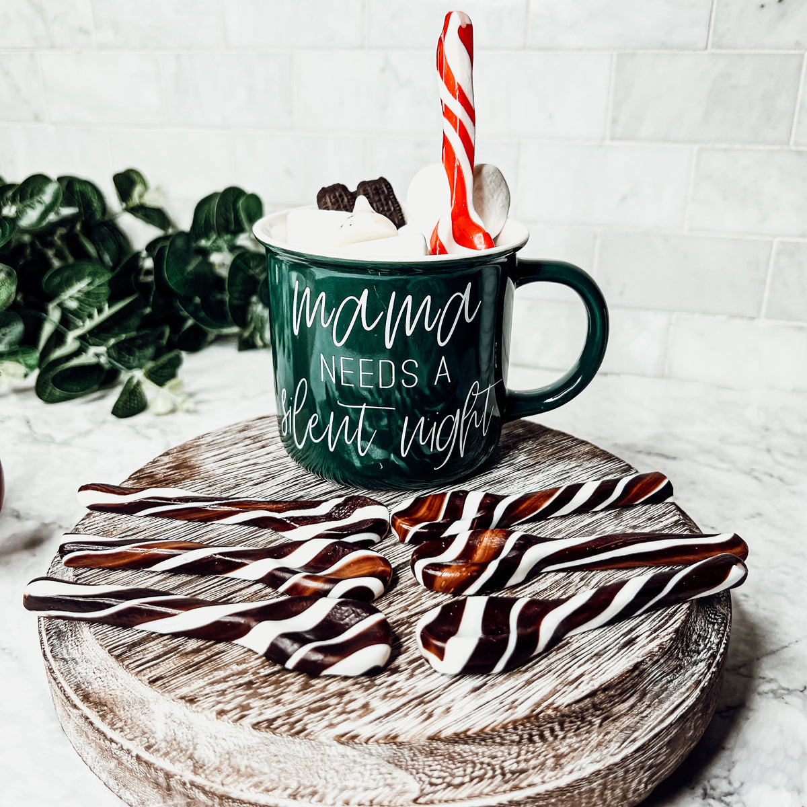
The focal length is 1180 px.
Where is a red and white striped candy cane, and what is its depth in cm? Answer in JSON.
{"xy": [458, 140], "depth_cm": 42.3}
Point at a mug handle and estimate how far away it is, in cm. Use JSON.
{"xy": [589, 348], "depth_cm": 47.4}
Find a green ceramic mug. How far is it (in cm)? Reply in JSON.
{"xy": [407, 356], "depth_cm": 42.7}
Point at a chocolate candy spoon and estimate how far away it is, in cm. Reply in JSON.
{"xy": [233, 622], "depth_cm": 37.5}
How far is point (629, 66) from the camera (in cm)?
60.4
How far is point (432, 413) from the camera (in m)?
0.439
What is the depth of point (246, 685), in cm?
36.0
